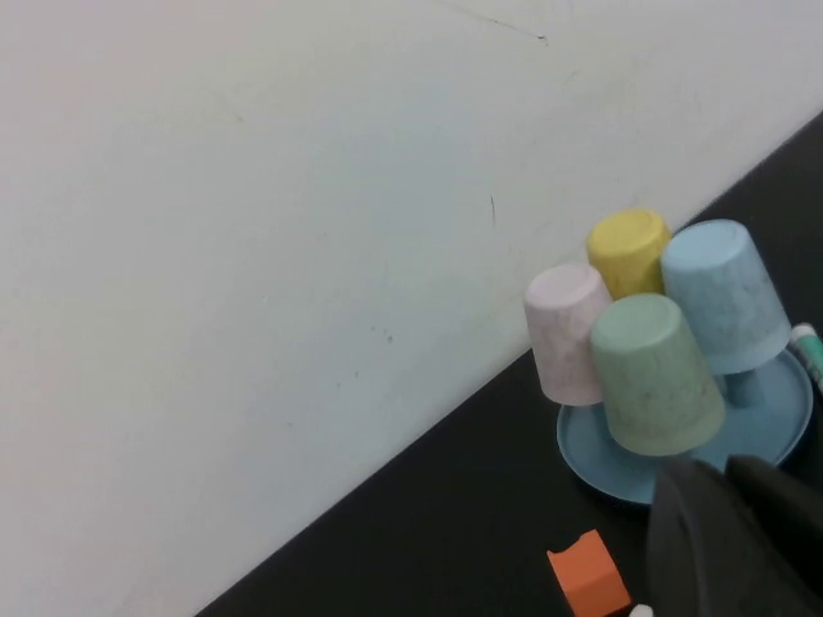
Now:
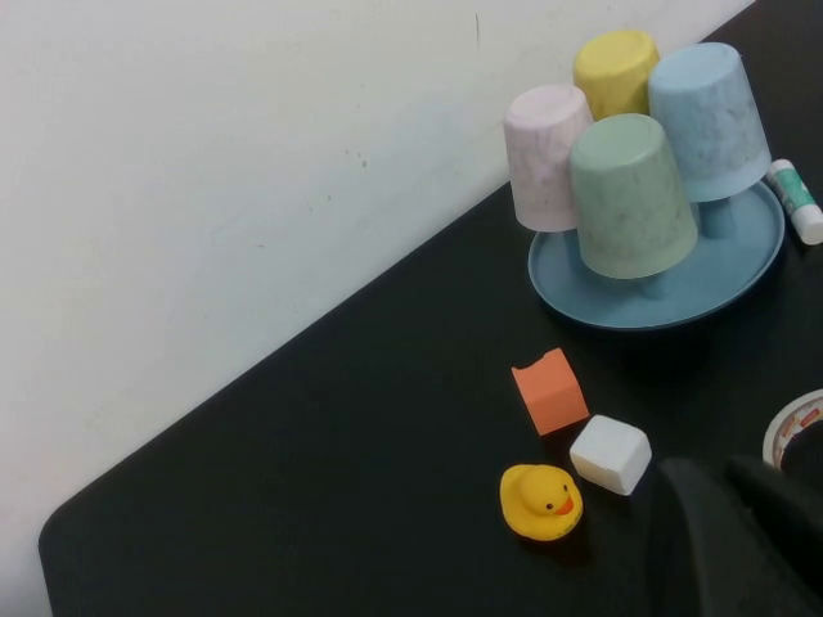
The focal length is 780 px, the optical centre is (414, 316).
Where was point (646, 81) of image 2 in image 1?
[658, 259]
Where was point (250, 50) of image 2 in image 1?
[279, 243]
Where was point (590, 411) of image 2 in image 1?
[632, 599]
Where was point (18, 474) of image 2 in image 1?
out of view
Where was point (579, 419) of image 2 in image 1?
[620, 607]
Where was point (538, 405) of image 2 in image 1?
[576, 594]
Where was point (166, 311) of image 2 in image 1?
[195, 495]
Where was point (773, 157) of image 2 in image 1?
[792, 324]
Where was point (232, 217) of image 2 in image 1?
[261, 398]
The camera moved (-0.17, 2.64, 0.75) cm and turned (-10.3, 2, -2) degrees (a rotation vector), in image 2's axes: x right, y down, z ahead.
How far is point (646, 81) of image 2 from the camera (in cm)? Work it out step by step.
Match in image 1: (658, 259)
Lens distortion: small
Without the rotation = (658, 259) rotated by (10.3, -2, 2) degrees = (639, 124)
Disparity in y = 124 - 81 = 43 px
Pixels from centre = 124 - 316 = -192 px
Depth = (focal length * move down - pixels from centre * move ahead) / disparity = (780 * 2.64 - (-192) * 0.75) / 43 = (2059.2 - (-144)) / 43 = 2203.2 / 43 = 51.2 cm
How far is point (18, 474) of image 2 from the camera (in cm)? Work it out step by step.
Match in image 1: out of view, so can't triangulate
Depth ≈ 62.3 cm
